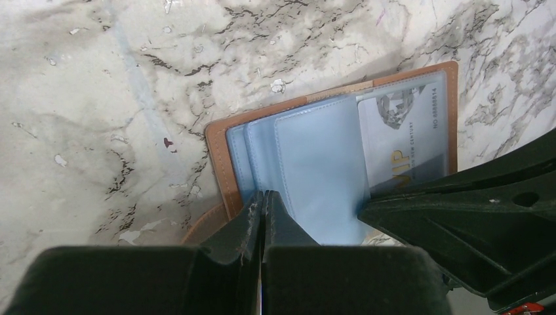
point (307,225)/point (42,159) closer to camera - Point (42,159).
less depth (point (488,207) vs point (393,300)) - Point (393,300).
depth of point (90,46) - 0.101 m.
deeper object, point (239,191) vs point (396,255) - Point (239,191).
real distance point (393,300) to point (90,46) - 0.121 m.
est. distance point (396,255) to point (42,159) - 0.123 m.
